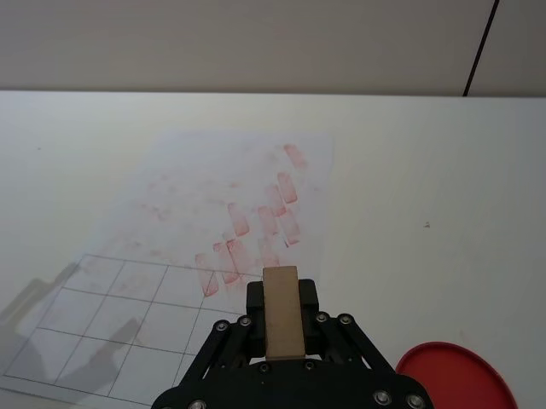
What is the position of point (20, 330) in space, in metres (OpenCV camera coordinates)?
(-0.197, 0.098, 0.260)

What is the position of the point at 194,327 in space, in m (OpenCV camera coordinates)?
(-0.058, 0.091, 0.247)

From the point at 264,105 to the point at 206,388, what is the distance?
365 mm

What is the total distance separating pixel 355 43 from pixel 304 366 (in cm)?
36.2

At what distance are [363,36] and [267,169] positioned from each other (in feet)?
0.602

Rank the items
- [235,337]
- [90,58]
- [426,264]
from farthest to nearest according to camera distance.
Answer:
1. [90,58]
2. [426,264]
3. [235,337]

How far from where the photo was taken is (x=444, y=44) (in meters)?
0.356

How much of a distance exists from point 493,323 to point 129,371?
0.252 m

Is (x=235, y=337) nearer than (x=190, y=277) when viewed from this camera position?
Yes

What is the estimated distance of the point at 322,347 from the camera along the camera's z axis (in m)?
0.143

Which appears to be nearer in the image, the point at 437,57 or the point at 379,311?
the point at 379,311

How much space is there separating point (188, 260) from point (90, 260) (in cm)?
8.9

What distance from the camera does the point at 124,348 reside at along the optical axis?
242 mm

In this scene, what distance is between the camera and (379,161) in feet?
1.094

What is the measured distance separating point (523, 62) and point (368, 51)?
0.160 metres

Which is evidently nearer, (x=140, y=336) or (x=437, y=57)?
(x=140, y=336)

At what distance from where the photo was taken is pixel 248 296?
0.160m

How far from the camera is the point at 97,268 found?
0.289 m

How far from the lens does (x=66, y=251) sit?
30.4 cm

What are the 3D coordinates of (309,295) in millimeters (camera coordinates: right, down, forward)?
(17, 42, 157)

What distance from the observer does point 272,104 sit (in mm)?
420

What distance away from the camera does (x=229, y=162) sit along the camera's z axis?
1.168ft

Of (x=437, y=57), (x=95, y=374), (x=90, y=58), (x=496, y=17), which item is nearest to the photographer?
(x=95, y=374)
